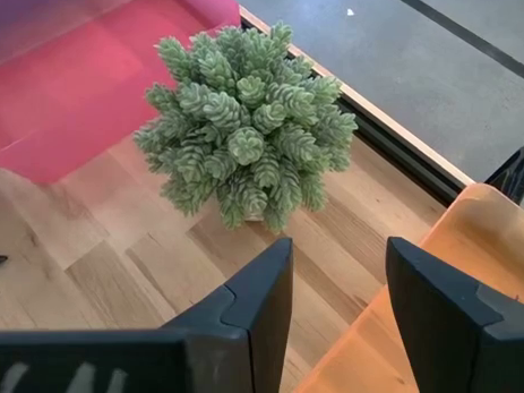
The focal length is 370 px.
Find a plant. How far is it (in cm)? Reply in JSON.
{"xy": [242, 124], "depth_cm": 22.4}
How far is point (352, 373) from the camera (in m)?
0.28
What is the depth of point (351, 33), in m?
1.68
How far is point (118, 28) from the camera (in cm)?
42.6
